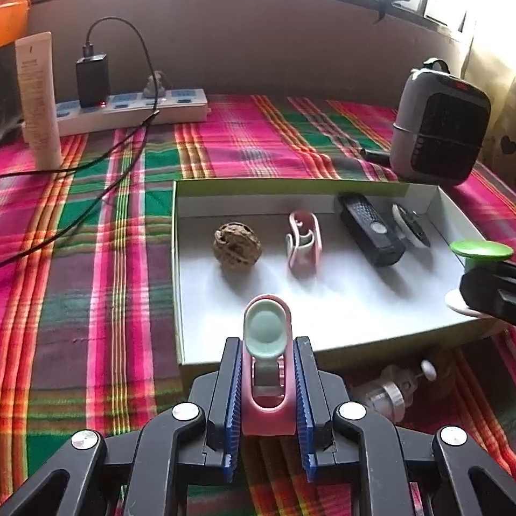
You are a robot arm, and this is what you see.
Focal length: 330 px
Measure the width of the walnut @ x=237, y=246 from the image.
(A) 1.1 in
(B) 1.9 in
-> A
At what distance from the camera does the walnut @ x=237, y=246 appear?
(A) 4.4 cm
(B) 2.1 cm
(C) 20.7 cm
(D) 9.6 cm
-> C
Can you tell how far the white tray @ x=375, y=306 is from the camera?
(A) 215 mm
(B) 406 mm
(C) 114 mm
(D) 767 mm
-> A
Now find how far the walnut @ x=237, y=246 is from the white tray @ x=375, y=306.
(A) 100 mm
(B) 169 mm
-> A
